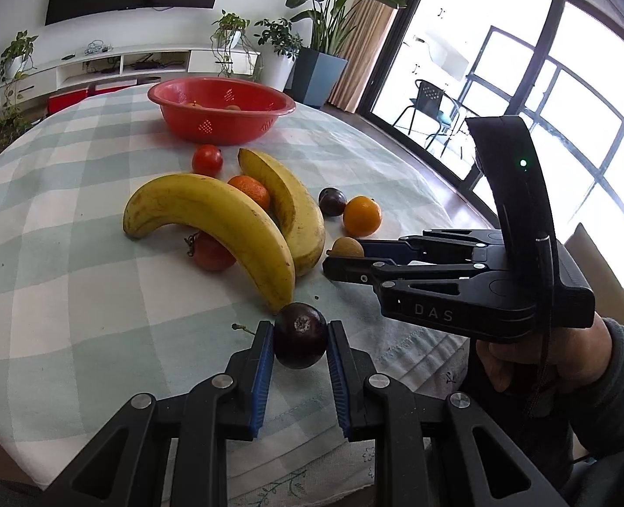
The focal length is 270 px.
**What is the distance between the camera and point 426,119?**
~245.0 cm

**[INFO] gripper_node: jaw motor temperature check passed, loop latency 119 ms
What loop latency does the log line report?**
The log line reports a loop latency of 119 ms.

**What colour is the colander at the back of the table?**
Red

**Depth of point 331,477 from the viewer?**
~10.4 cm

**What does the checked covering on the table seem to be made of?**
It seems to be made of fabric.

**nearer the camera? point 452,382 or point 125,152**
point 452,382

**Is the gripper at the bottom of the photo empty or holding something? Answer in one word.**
Holding

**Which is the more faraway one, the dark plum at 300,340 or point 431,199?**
point 431,199

